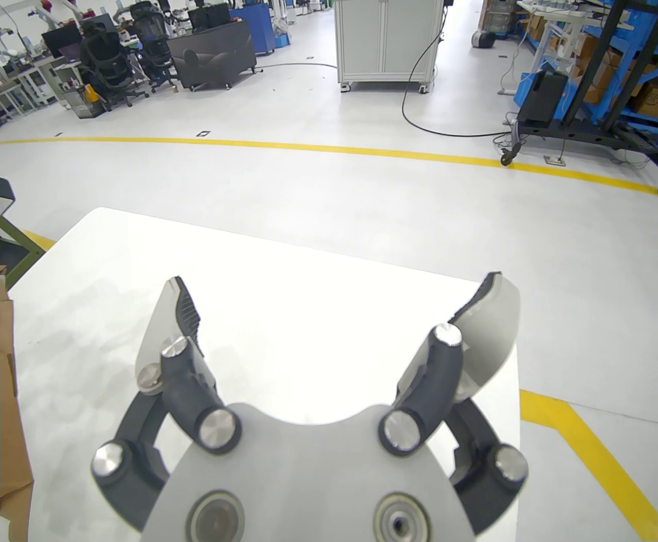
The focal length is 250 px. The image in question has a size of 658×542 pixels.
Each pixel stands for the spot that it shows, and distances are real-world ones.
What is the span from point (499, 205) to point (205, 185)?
1.838m

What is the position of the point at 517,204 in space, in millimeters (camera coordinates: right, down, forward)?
(1118, -318, 1317)

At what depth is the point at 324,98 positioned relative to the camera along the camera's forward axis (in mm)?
2456

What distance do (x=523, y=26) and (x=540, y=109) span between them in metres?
3.933

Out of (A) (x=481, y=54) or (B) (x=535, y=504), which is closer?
(B) (x=535, y=504)

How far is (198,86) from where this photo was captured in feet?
9.578

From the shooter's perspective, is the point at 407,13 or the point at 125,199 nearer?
the point at 125,199

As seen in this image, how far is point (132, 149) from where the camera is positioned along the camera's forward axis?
2.115m

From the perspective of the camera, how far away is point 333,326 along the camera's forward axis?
38.3cm

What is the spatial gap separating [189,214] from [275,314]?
1.347 m

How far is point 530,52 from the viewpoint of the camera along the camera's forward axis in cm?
319.0

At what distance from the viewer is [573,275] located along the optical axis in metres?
1.016

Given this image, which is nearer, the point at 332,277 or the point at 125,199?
the point at 332,277

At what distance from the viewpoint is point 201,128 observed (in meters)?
2.232

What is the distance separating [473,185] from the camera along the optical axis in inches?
56.95

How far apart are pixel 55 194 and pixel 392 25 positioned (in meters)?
3.095

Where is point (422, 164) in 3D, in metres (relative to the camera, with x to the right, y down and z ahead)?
(0.691, -0.649, 1.621)
